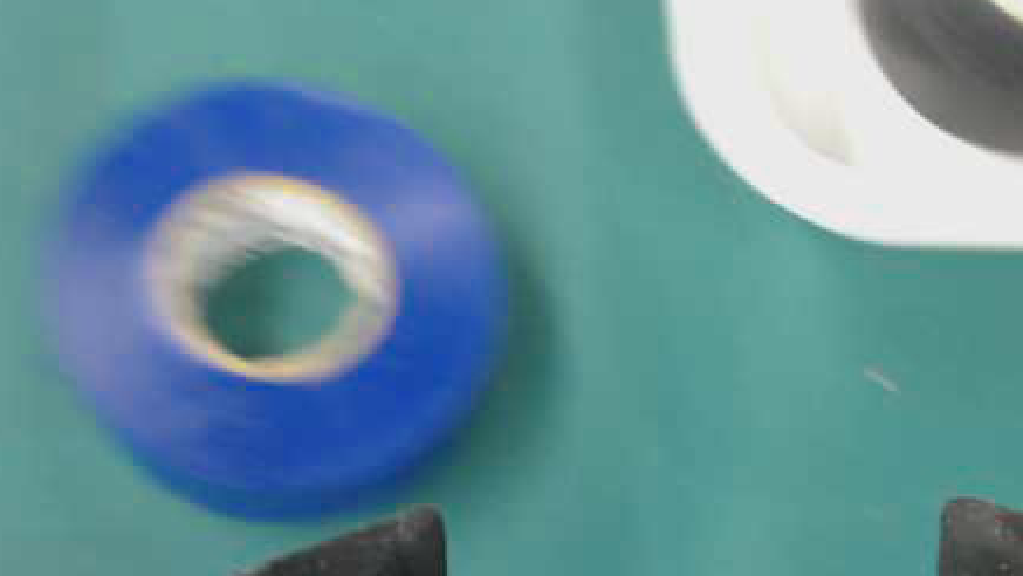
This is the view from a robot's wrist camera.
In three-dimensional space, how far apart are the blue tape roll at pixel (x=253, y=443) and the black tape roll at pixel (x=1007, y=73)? Around 15 centimetres
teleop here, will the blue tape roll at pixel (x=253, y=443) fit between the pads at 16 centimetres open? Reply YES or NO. YES
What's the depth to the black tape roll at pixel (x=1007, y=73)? Around 29 centimetres
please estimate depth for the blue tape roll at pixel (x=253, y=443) Around 25 centimetres
